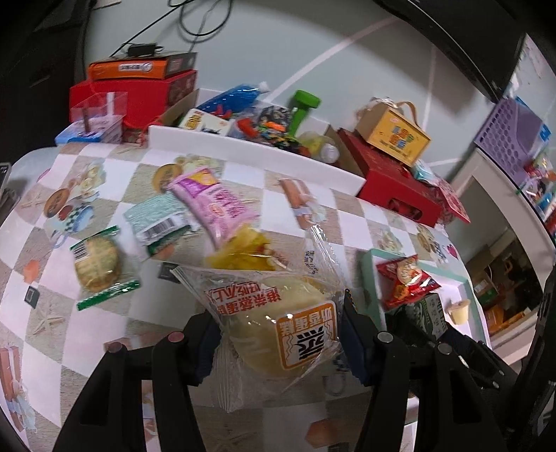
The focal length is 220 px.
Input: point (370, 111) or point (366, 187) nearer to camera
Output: point (366, 187)
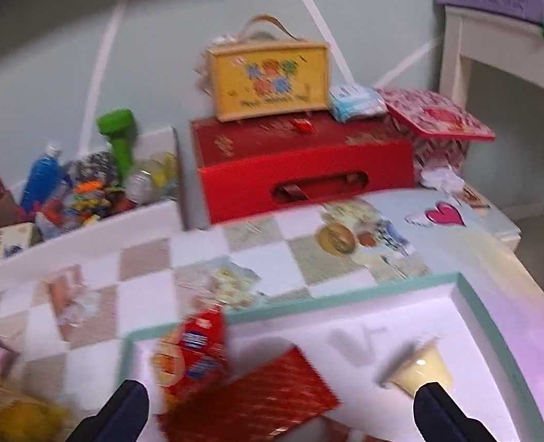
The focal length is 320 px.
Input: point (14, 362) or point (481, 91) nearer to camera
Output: point (14, 362)
